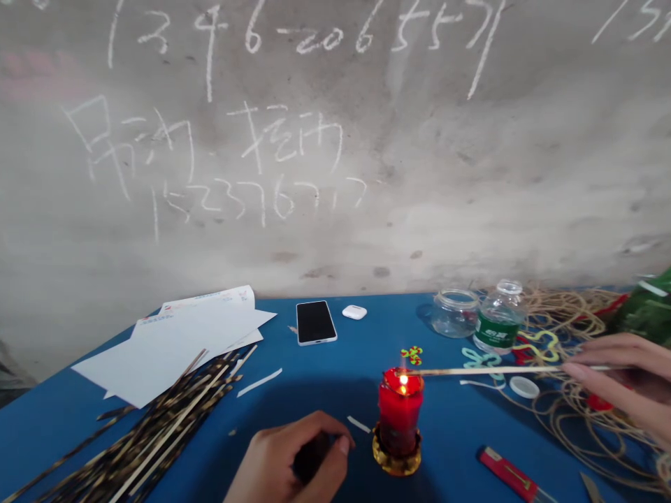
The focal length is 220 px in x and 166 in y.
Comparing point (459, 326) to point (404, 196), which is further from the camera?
point (404, 196)

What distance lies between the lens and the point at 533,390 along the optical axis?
0.305 meters

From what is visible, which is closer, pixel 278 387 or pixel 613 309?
pixel 278 387

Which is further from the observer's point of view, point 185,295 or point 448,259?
point 185,295

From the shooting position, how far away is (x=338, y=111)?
1.485 ft

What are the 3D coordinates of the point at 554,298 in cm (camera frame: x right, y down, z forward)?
(51.7, 14.7, 48.6)

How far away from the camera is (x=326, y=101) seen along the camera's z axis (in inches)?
17.52

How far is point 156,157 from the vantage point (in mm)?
510

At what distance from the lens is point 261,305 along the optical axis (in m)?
0.610

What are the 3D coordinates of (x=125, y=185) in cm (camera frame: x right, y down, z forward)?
(-49.3, -20.7, 54.4)

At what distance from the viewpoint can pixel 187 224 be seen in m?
0.587

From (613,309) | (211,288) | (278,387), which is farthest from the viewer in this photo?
(211,288)

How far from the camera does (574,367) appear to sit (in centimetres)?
18.0

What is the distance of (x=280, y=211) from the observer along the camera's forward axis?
1.818ft

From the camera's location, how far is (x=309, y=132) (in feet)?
1.541

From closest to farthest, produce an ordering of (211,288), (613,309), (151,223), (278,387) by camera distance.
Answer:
1. (278,387)
2. (613,309)
3. (151,223)
4. (211,288)

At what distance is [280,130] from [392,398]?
1.991ft

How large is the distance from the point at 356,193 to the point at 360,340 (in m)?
0.433

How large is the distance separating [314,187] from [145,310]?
2.446 ft

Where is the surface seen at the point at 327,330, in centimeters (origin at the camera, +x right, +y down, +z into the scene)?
(-1.5, 22.4, 47.2)

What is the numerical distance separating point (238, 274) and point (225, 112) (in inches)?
20.02

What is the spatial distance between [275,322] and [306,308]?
0.085m

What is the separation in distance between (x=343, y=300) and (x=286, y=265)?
206 millimetres
